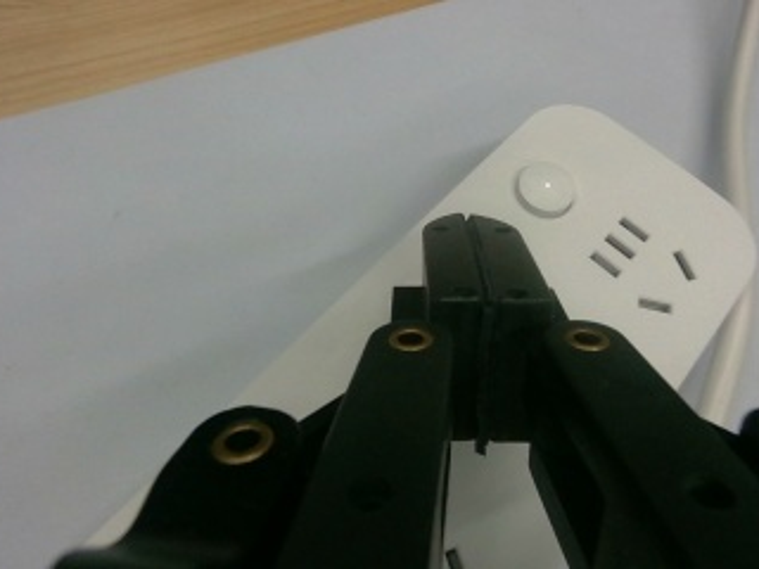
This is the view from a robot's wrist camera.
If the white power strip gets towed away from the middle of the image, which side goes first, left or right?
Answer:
Right.
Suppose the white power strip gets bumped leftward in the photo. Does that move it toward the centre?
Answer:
Yes.
